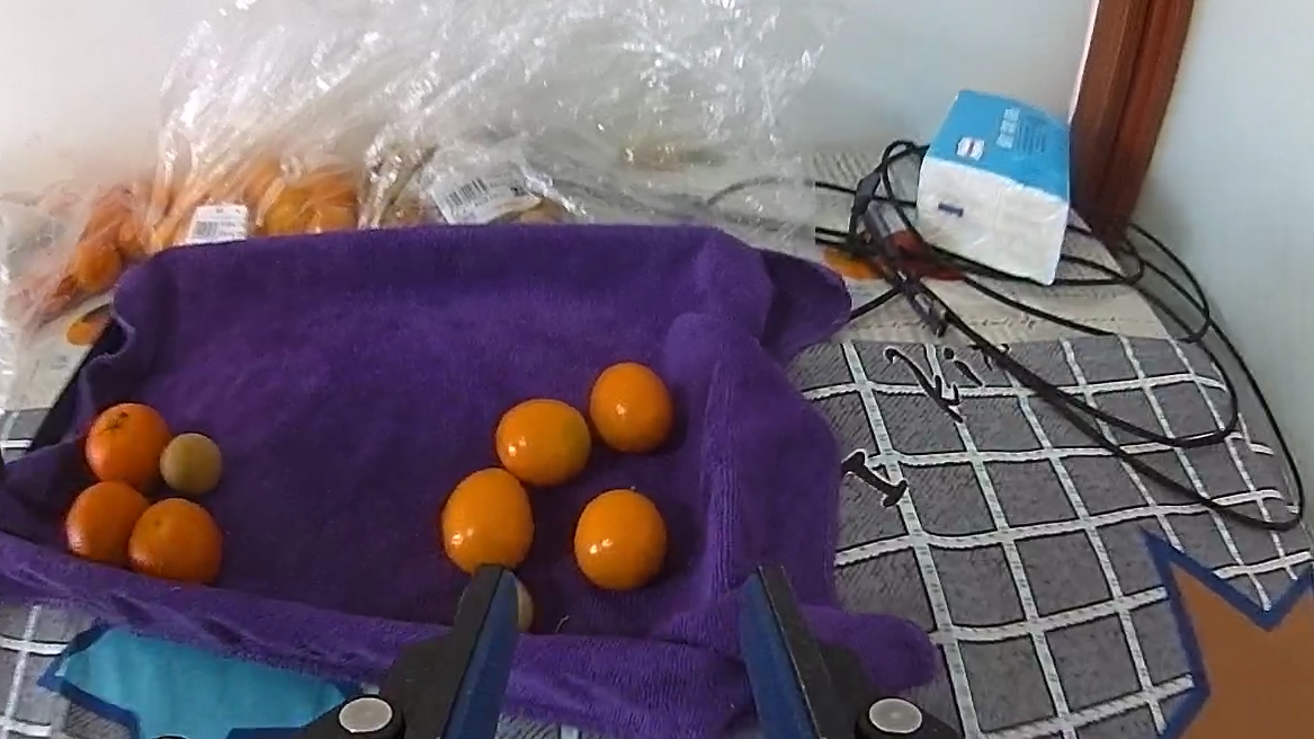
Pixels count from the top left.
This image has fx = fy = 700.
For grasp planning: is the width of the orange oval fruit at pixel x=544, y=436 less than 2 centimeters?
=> no
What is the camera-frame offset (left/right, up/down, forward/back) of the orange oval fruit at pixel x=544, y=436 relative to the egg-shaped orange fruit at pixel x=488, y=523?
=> right by 1.6 centimeters, up by 2.8 centimeters, forward by 2.1 centimeters
